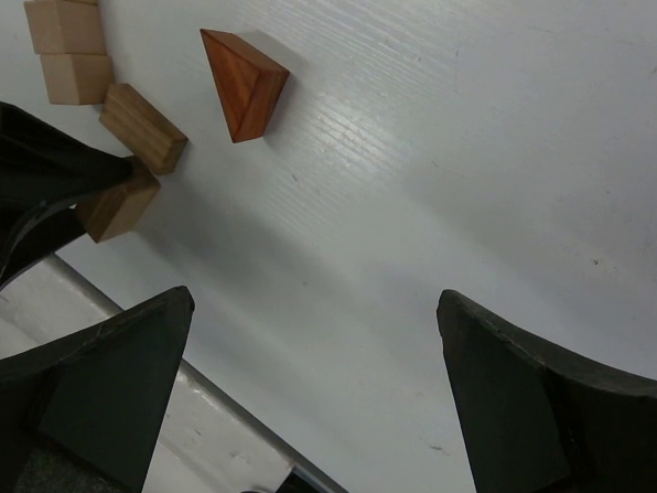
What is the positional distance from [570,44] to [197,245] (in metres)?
0.250

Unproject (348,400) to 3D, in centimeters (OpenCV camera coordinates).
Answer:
(1.4, 10.6, 29.9)

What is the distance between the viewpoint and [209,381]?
14.13 inches

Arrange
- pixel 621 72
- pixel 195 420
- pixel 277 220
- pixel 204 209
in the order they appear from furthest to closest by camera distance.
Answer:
pixel 195 420
pixel 204 209
pixel 277 220
pixel 621 72

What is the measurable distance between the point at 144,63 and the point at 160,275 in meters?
0.154

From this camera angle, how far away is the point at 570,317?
0.714 ft

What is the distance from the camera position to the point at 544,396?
0.075 metres

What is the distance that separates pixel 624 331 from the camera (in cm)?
20.9

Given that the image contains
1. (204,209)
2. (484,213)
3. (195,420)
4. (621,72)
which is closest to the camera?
(621,72)

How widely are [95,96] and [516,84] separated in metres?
0.254

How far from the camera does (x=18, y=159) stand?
0.232 metres

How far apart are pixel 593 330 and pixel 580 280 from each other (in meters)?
0.028

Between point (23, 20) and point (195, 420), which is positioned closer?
point (23, 20)

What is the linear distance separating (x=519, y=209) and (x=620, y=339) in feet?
0.266

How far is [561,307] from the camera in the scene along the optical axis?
21.8 cm

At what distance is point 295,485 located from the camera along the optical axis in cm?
34.7

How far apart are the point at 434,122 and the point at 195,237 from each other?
183 millimetres

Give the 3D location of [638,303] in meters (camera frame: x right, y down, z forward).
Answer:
(0.146, 0.027, 0.202)

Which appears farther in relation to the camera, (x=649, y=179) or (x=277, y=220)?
(x=277, y=220)

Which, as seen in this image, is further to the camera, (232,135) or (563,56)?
(232,135)

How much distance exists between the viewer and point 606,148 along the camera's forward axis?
0.187 meters

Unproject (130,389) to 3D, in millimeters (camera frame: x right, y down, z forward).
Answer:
(-49, 35, 106)

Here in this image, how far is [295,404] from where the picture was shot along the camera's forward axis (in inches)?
12.69
